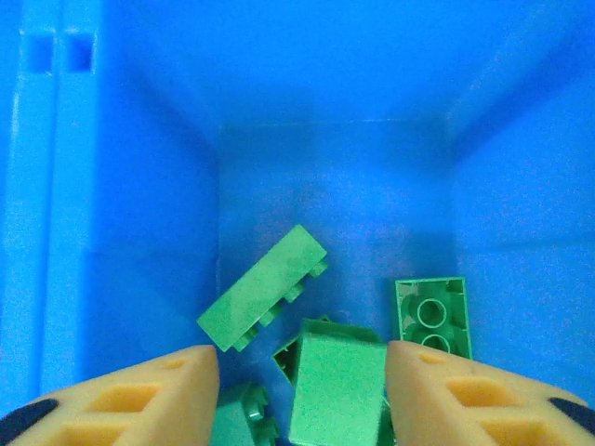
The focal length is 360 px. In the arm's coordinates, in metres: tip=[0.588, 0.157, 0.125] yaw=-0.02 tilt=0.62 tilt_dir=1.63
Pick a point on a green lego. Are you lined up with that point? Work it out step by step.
Green lego: pixel (253, 299)
Where the gripper would land, going straight down: (308, 339)
Offset right in the picture ≈ -0.025 m
Offset up in the picture ≈ 0.013 m
Picture right, in the arm's axes = (cos(yaw), sin(yaw)) = (cos(-0.02), sin(-0.02)) = (1.000, -0.020)
Picture up, in the arm's axes = (-sin(yaw), cos(yaw)) = (0.020, 1.000)
Move = offset right × picture right + offset up × picture up = -0.025 × (1.000, -0.020) + 0.013 × (0.020, 1.000) = (-0.025, 0.013) m
Target = tip + move = (0.588, 0.157) + (-0.025, 0.013) = (0.563, 0.170) m
Length of the move = √((-0.025)² + 0.013²) = 0.028 m
Lined up (within 0.02 m)? 0.028 ≥ 0.02, so no
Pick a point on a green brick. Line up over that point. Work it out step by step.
Green brick: pixel (240, 425)
Where the gripper would land, going straight down: (308, 339)
Offset right in the picture ≈ -0.031 m
Offset up in the picture ≈ -0.039 m
Picture right, in the arm's axes = (cos(yaw), sin(yaw)) = (cos(-0.02), sin(-0.02)) = (1.000, -0.020)
Picture up, in the arm's axes = (-sin(yaw), cos(yaw)) = (0.020, 1.000)
Move = offset right × picture right + offset up × picture up = -0.031 × (1.000, -0.020) + (-0.039) × (0.020, 1.000) = (-0.032, -0.038) m
Target = tip + move = (0.588, 0.157) + (-0.032, -0.038) = (0.556, 0.119) m
Length of the move = √((-0.032)² + (-0.038)²) = 0.050 m
Lined up before the move (within 0.02 m)? 0.050 ≥ 0.02, so no
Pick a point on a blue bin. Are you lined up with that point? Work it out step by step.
Blue bin: pixel (420, 130)
Where the gripper would land, going straight down: (308, 339)
Offset right in the picture ≈ 0.060 m
Offset up in the picture ≈ 0.100 m
Picture right, in the arm's axes = (cos(yaw), sin(yaw)) = (cos(-0.02), sin(-0.02)) = (1.000, -0.020)
Picture up, in the arm's axes = (-sin(yaw), cos(yaw)) = (0.020, 1.000)
Move = offset right × picture right + offset up × picture up = 0.060 × (1.000, -0.020) + 0.100 × (0.020, 1.000) = (0.062, 0.099) m
Target = tip + move = (0.588, 0.157) + (0.062, 0.099) = (0.650, 0.256) m
Length of the move = √(0.062² + 0.099²) = 0.117 m
Lined up (within 0.02 m)? 0.117 ≥ 0.02, so no
